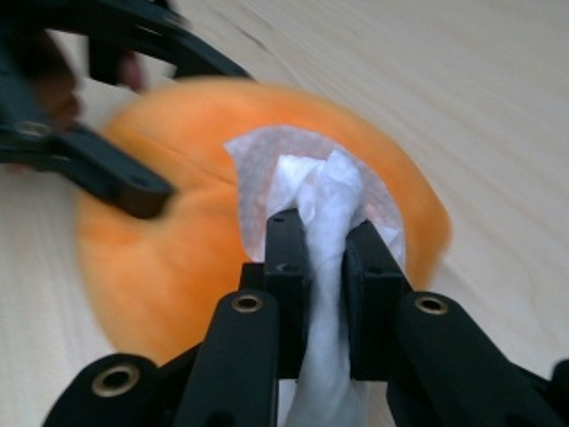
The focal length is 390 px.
**Question:** I need to know which is nearer the camera, the white wet wipe @ (x=319, y=191) or the point at (x=456, y=200).
(1) the point at (x=456, y=200)
(2) the white wet wipe @ (x=319, y=191)
**Answer:** 2

**Question:** How far does the camera sit from the point at (x=464, y=273)?
(1) 10.7 centimetres
(2) 19.2 centimetres
**Answer:** 2

**Question:** From where this photo was taken, how far away is the point at (x=248, y=347)?
(1) 10.3 centimetres
(2) 5.8 centimetres
**Answer:** 2

**Question:** Not the pixel distance, the real one: how far is the point at (x=306, y=239) from the white wet wipe @ (x=319, y=191)?
**Answer:** 1.4 centimetres.

**Question:** What's the camera's distance to the point at (x=294, y=410)?
(1) 7.9 centimetres
(2) 4.4 centimetres
**Answer:** 1

